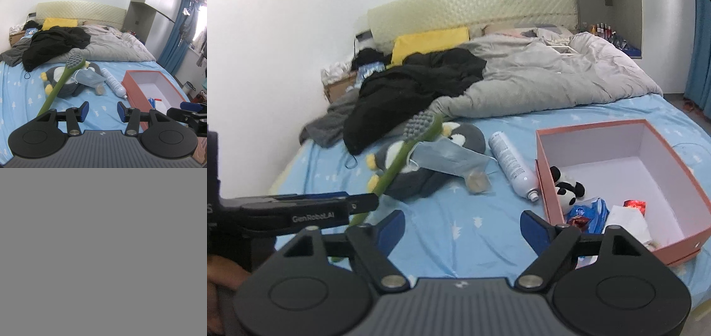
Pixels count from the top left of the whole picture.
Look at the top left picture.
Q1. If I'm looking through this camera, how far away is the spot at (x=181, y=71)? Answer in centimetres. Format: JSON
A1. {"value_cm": 183.4}

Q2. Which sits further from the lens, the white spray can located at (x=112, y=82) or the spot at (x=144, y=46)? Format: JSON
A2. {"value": "spot at (x=144, y=46)"}

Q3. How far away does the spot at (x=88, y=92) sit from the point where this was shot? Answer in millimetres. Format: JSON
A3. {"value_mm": 504}

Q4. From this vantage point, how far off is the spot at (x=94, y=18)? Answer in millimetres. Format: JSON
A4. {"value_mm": 1600}

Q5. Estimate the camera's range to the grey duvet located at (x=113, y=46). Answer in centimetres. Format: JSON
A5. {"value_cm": 78.5}

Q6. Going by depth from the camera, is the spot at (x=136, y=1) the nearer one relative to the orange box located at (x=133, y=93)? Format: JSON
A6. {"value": false}

